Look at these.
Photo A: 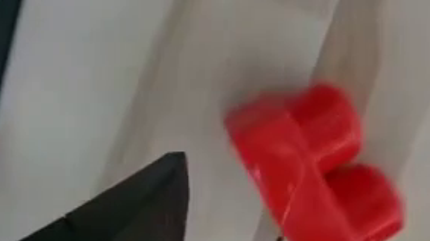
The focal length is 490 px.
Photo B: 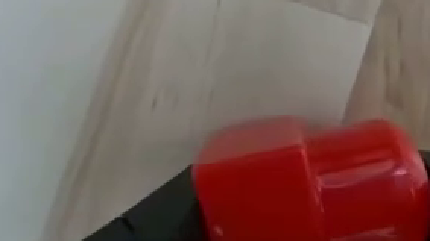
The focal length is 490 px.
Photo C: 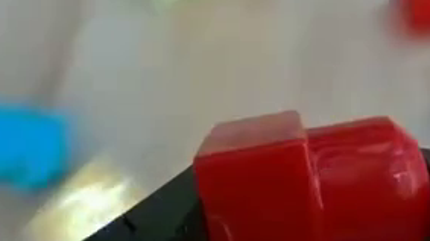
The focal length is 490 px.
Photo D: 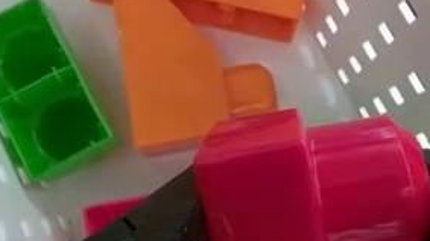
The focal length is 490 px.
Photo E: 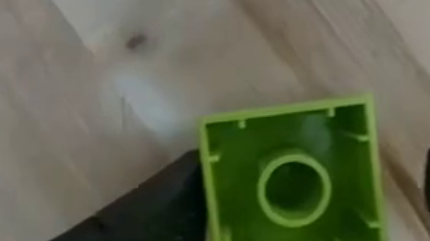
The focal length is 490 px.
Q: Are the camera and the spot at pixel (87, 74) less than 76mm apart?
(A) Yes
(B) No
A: B
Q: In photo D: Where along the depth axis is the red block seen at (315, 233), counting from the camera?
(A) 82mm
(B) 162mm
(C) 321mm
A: A
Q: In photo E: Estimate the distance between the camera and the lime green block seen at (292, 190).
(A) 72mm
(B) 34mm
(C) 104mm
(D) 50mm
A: C
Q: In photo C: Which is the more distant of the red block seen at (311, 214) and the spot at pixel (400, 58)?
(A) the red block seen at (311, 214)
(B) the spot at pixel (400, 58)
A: B
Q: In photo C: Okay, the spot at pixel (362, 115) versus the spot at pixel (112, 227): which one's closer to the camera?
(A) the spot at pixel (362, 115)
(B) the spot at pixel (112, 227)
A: B
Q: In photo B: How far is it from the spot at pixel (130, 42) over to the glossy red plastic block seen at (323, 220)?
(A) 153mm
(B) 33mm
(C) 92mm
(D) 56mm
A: D
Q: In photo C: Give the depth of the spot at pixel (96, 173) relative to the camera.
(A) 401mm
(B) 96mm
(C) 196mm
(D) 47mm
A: C
